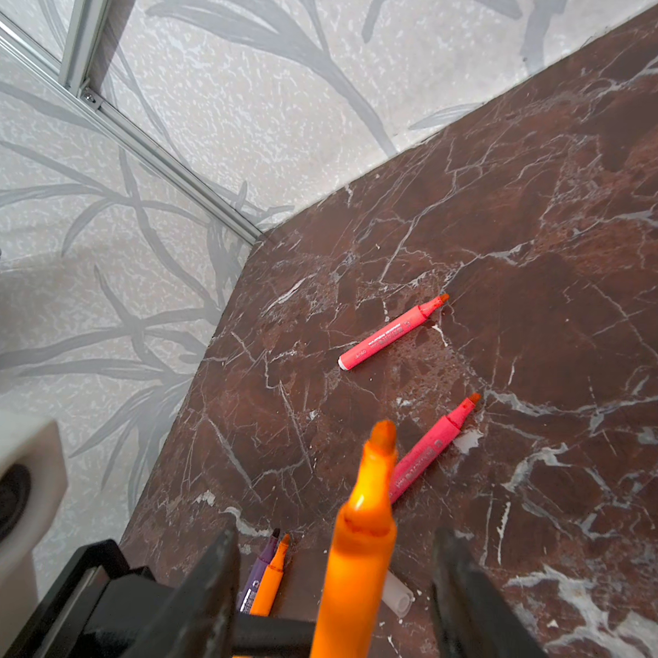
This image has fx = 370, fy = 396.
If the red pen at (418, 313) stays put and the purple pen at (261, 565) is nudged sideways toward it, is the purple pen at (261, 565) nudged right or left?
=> right
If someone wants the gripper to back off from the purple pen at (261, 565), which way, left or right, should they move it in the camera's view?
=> right
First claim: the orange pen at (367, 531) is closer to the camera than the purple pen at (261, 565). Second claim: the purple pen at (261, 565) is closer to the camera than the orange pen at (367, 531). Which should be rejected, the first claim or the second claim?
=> the second claim
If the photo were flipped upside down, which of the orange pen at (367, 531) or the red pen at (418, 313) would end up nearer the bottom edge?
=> the red pen
